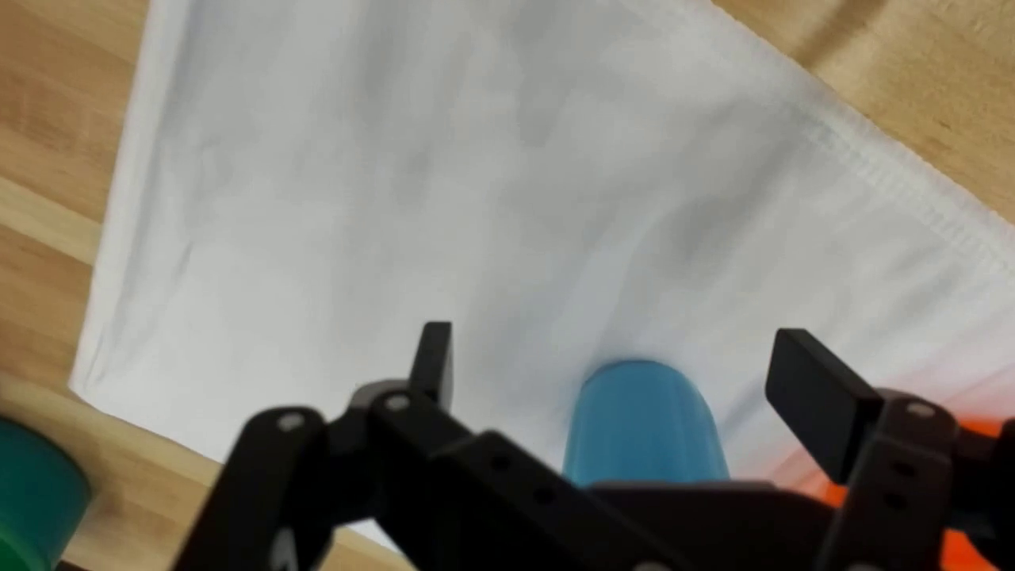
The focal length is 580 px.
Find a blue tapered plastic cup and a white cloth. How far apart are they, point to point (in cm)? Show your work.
Blue tapered plastic cup: at (643, 438), depth ≈ 19.1 cm
White cloth: at (561, 173), depth ≈ 20.1 cm
Gap across the image ≈ 9.3 cm
Depth gap = 20.1 - 19.1 = 1.0 cm
Straight-line distance = √(gap across the image² + depth gap²) = √(9.3² + 1.0²) = 9.4 cm
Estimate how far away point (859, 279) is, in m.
0.20
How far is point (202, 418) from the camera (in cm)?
30.5
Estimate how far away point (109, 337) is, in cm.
28.0
